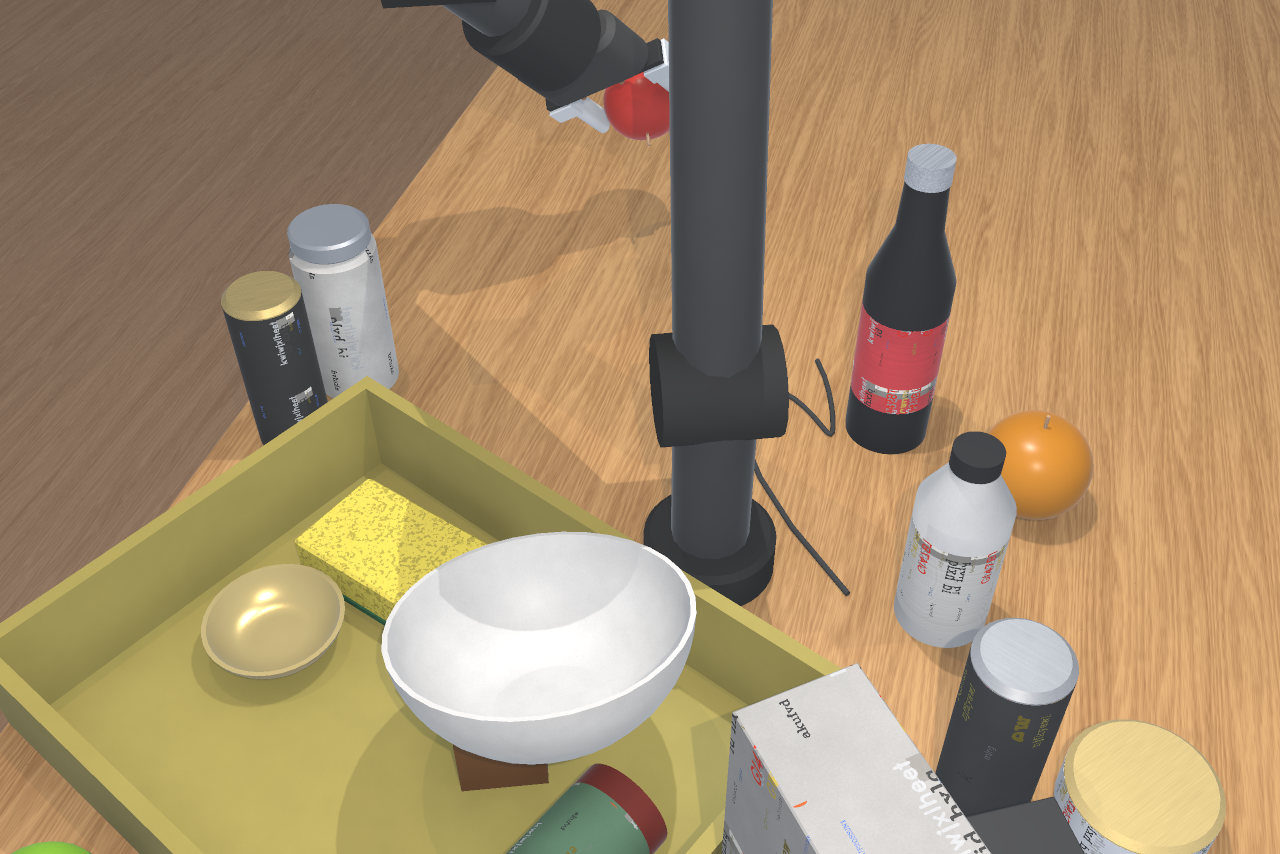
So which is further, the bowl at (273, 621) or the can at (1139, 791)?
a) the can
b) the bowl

b

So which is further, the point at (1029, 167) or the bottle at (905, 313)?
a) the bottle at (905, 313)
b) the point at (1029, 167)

b

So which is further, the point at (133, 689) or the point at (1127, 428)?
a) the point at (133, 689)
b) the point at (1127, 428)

b

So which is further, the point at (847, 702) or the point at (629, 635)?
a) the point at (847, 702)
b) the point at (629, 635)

b

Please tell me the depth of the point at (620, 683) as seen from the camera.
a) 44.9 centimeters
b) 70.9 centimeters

b

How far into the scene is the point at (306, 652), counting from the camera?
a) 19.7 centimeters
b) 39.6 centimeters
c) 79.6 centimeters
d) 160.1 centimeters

c

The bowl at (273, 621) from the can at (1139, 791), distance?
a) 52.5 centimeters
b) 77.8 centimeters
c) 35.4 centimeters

a

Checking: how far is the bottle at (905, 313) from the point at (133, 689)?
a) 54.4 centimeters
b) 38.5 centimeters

a

